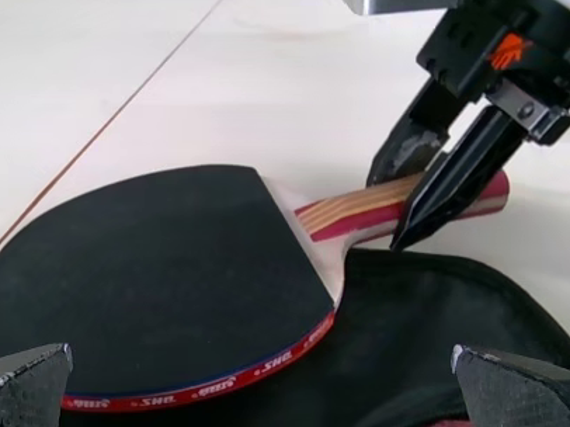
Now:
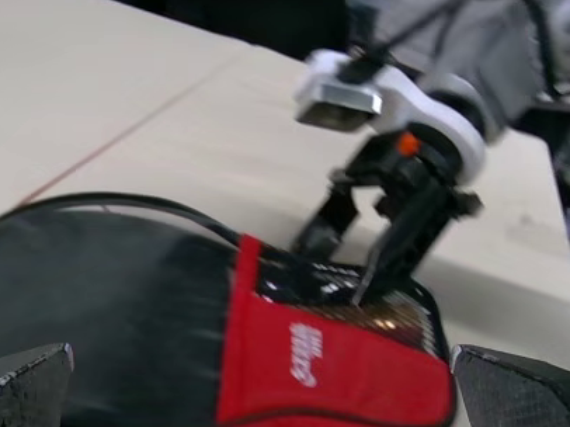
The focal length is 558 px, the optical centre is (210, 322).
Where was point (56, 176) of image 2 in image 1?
[64, 166]
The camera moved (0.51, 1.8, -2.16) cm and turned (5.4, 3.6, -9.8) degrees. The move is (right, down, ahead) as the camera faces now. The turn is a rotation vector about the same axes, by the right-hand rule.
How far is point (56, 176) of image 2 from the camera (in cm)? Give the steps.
In image 1: (64, 166)
Lens distortion: small
Corrected for the turn = (64, 166) rotated by (-5.4, -3.6, 9.8) degrees = (54, 194)
Parallax in y = 194 - 176 = 18 px
Pixels from centre = 194 - 322 = -128 px
Depth = (focal length · move down - pixels from centre · move ahead) / parallax = (558 · 1.8 - (-128) · (-2.16)) / 18 = (1004.4 - 276.48) / 18 = 727.92 / 18 = 40.4 cm
